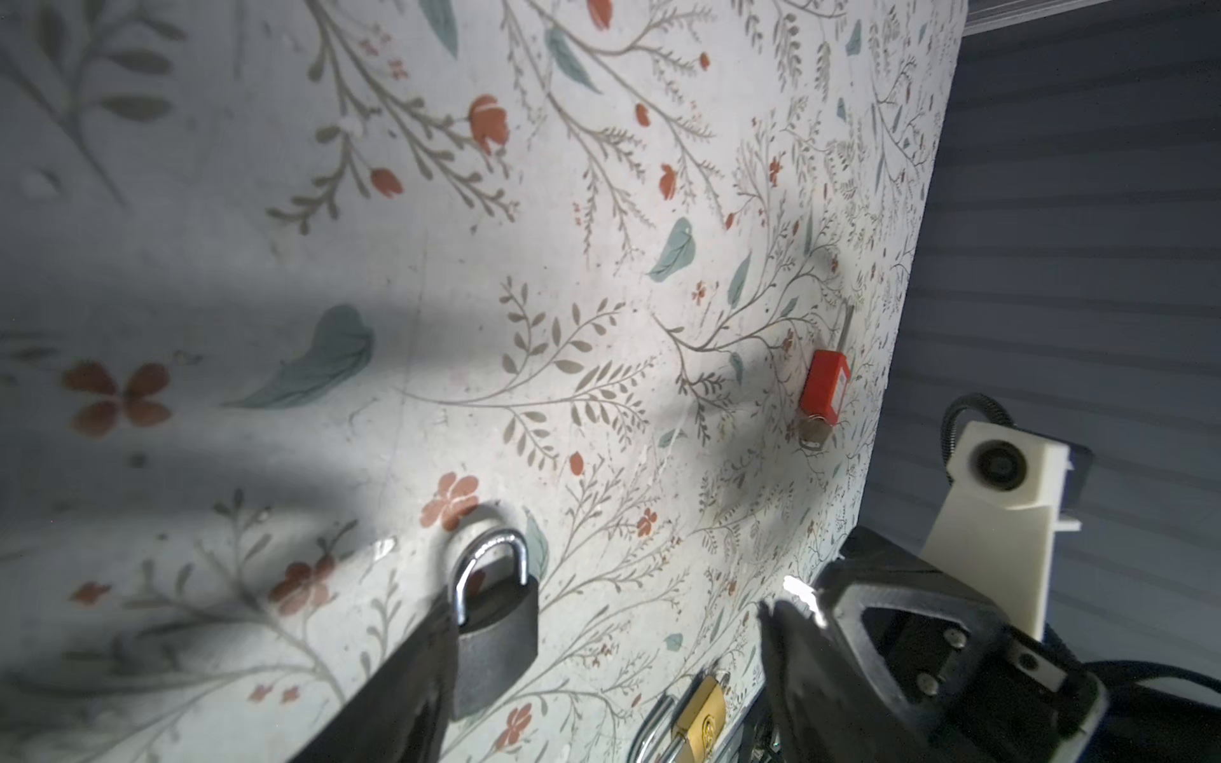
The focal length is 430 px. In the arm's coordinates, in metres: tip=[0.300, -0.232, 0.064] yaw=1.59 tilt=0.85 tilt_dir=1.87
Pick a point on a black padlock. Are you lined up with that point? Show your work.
Black padlock: at (498, 621)
Where the gripper would land if lowered vertically: (482, 538)
Error right in the picture ≈ -0.001 m
Error up in the picture ≈ -0.023 m
Picture right, in the arm's axes = (cos(yaw), sin(yaw)) = (cos(1.59), sin(1.59)) = (-0.019, 1.000)
Picture up, in the arm's axes = (-sin(yaw), cos(yaw)) = (-1.000, -0.019)
Move = error right · picture right + error up · picture up = -0.001 · (-0.019, 1.000) + (-0.023) · (-1.000, -0.019) = (0.023, -0.001) m
New position = tip + move = (0.300, -0.232) + (0.023, -0.001) = (0.323, -0.233) m
Length of the move = √(0.023² + (-0.001)²) = 0.023 m
Lined up (within 0.02 m)? 0.023 ≥ 0.02, so no
